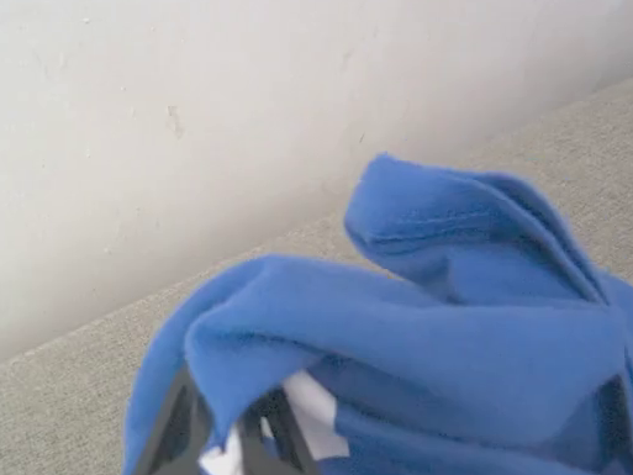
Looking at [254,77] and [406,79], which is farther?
[406,79]

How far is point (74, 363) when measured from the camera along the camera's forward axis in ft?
0.72

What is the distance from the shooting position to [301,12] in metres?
0.30

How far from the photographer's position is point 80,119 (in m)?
0.28

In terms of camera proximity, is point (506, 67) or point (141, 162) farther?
point (506, 67)

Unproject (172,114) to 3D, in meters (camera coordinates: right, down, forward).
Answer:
(-0.071, -0.059, 0.299)

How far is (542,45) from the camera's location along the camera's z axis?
389mm

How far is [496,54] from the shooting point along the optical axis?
376 mm

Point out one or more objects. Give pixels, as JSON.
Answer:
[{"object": "garment", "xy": [508, 358]}]

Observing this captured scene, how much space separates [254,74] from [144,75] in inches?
2.16

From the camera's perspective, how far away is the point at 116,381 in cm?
21.2

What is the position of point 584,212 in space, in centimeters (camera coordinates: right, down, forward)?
(11.1, -0.9, 27.3)

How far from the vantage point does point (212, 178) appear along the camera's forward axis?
1.108ft

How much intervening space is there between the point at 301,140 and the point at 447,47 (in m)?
0.09

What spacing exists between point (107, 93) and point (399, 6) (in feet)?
0.49

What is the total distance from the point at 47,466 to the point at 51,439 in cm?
1.1

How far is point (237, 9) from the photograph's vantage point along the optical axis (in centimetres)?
28.0
